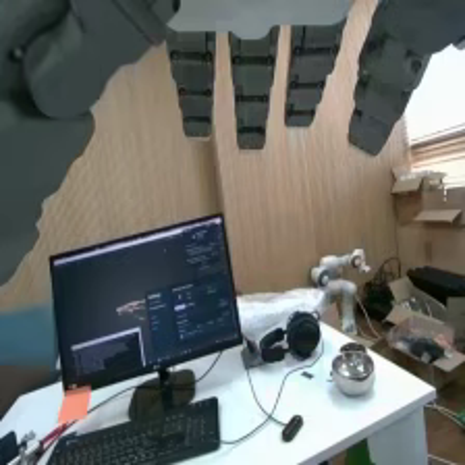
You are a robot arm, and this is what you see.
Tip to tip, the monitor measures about 53.1 centimetres.
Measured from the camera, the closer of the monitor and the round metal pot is the round metal pot.
